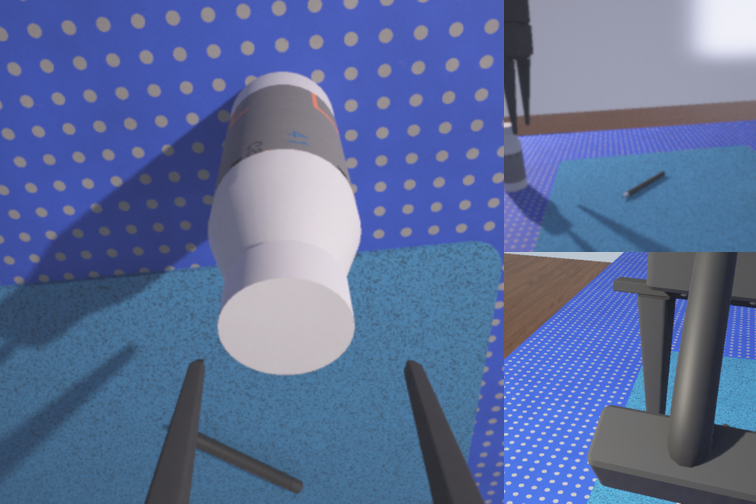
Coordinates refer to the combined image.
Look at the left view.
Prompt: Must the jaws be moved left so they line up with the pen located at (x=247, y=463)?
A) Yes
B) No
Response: A)

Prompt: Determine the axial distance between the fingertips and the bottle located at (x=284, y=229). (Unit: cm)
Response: 0.8 cm

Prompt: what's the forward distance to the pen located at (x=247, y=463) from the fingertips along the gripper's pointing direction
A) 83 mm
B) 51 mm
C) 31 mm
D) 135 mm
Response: A)

